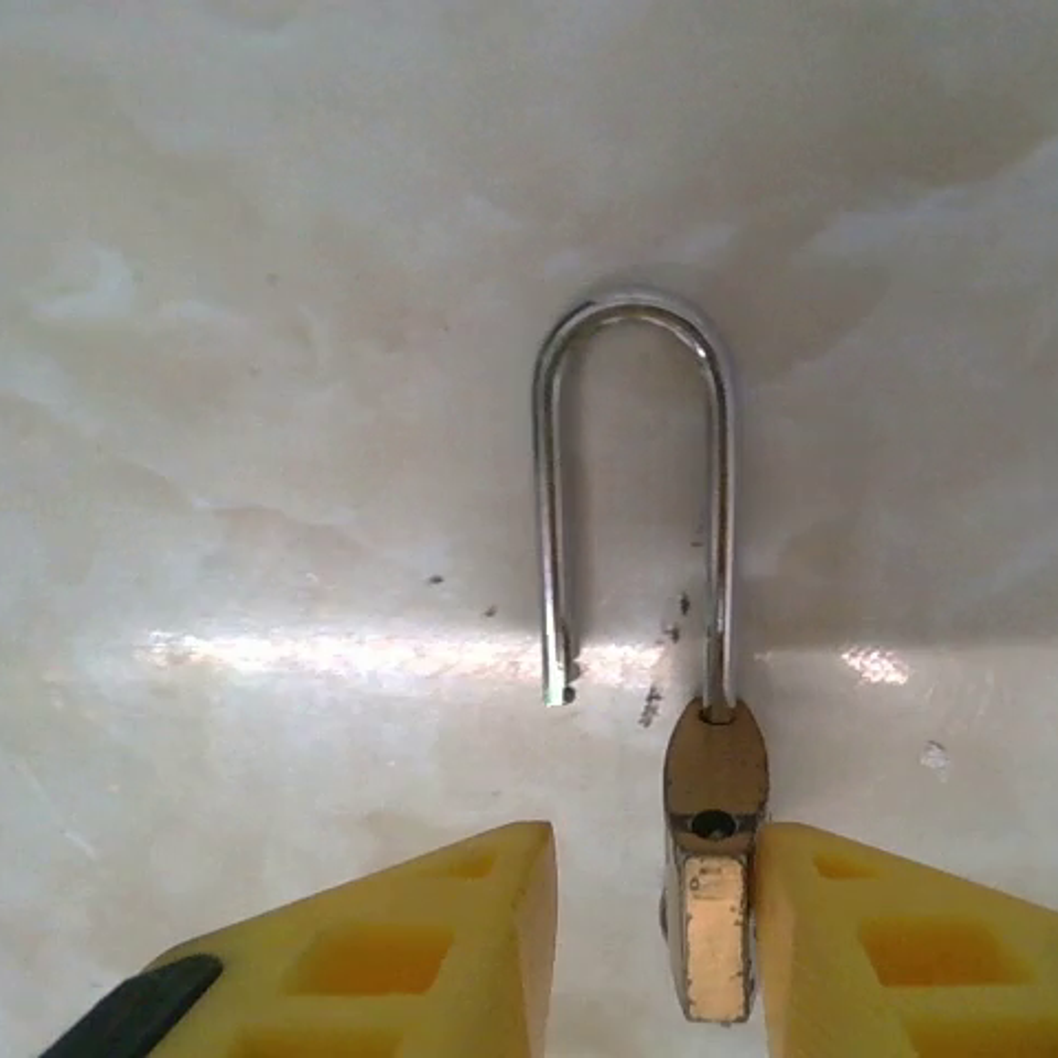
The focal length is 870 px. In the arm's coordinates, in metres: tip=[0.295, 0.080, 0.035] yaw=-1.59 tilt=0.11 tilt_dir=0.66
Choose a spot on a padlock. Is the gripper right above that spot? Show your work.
Padlock: pixel (710, 851)
Where the gripper would land: (659, 823)
Error right in the picture ≈ 0.006 m
Error up in the picture ≈ 0.000 m
Picture right, in the arm's axes = (cos(yaw), sin(yaw)) = (cos(-1.59), sin(-1.59)) = (-0.019, -1.000)
Picture up, in the arm's axes = (-sin(yaw), cos(yaw)) = (1.000, -0.019)
Move = error right · picture right + error up · picture up = 0.006 · (-0.019, -1.000) + 0.000 · (1.000, -0.019) = (0.000, -0.006) m
New position = tip + move = (0.295, 0.080) + (0.000, -0.006) = (0.295, 0.074) m
Length of the move = √(0.000² + (-0.006)²) = 0.006 m
Lined up (within 0.02 m)? 0.006 < 0.02, so yes
